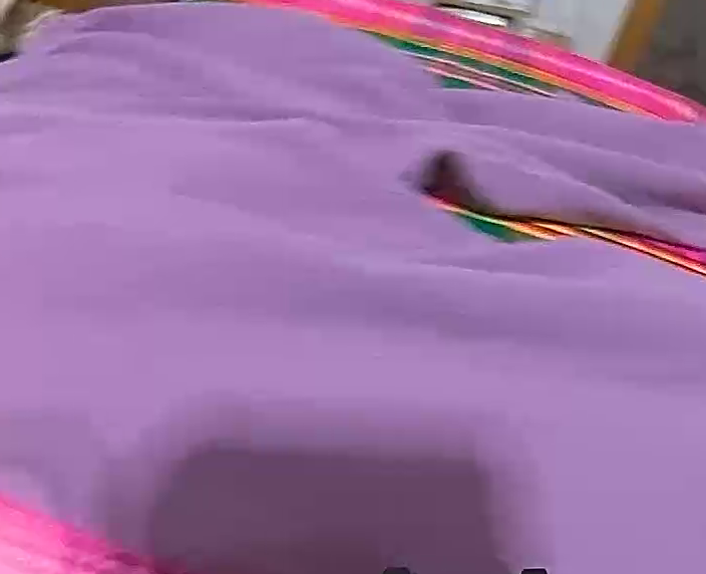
Q: Let me check the distance from pixel (42,312) to the purple garment at pixel (296,297). [millimeters]
A: around 78 mm
Q: depth check: pixel (512,448) beyond pixel (514,280)? Answer yes or no.
A: no
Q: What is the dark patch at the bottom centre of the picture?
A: A shadow
Q: What is the distance between the camera and the purple garment at pixel (296,297), in millimeters?
A: around 183 mm
Q: ok so pixel (99,27) and pixel (603,376), which one is further away from the camera in this shot
A: pixel (99,27)
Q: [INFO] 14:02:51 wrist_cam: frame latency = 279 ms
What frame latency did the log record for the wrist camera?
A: The log recorded a frame latency of 279 ms.
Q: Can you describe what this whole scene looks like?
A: The camera is looking closely at a wrinkled purple cloth that fills most of the view, with a dark shadow falling across it. Bright pink, green and orange striped material shows around it, and a bit of blurry background is visible along the top.
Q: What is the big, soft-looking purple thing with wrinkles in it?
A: A piece of purple fabric
